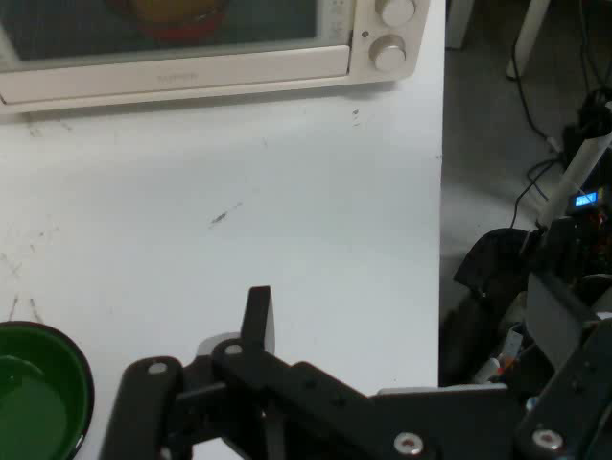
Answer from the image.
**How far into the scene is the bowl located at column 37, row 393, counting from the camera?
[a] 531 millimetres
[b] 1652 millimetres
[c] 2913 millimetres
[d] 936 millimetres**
a

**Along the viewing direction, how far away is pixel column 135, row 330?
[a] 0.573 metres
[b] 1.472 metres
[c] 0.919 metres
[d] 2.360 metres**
a

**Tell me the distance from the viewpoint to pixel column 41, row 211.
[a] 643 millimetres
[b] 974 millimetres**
a

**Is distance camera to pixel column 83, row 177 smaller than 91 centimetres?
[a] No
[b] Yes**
b

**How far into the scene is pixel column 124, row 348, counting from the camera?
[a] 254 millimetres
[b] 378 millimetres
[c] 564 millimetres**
c

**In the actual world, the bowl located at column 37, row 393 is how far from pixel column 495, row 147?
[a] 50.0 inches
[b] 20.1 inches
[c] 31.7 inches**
a

